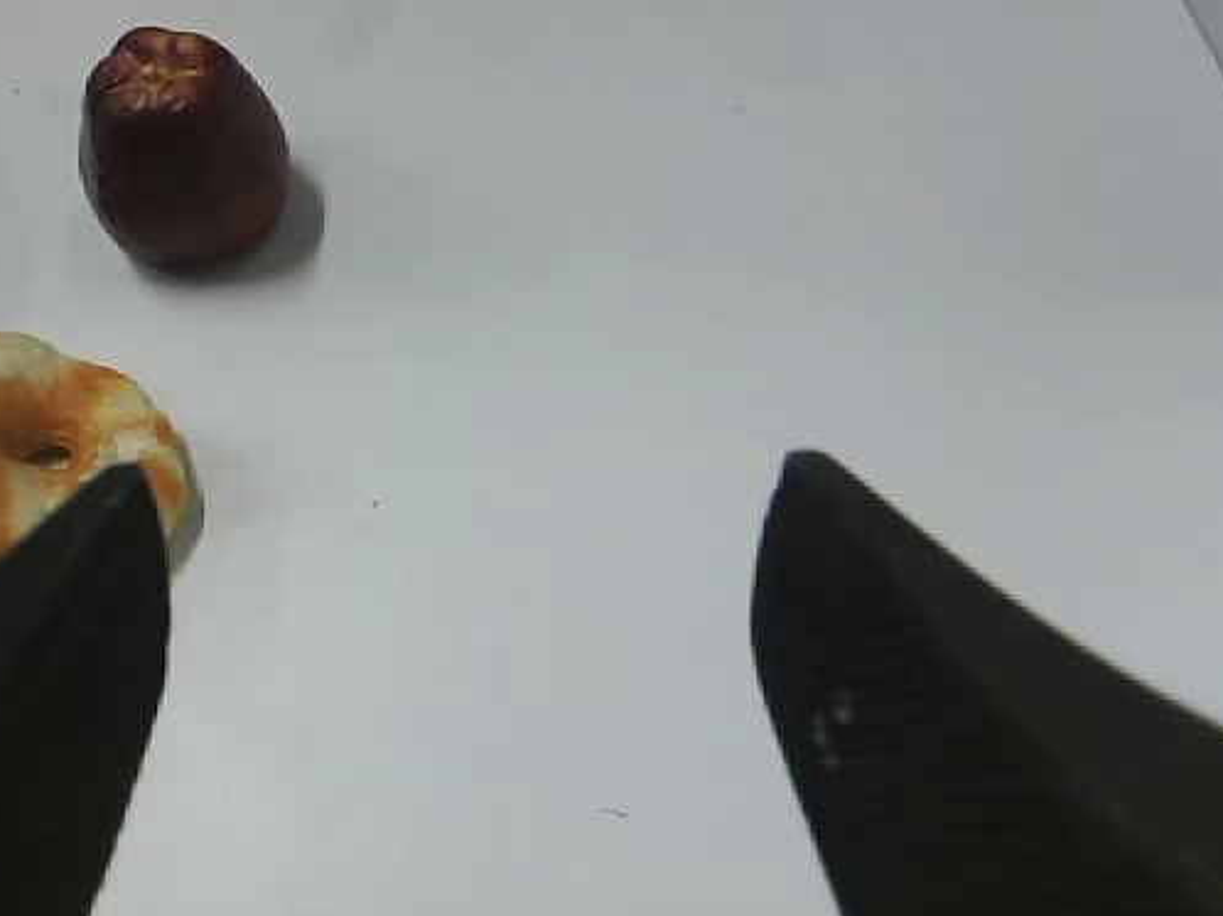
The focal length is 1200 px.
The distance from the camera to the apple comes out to 38 cm.
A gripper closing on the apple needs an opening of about 7 cm.
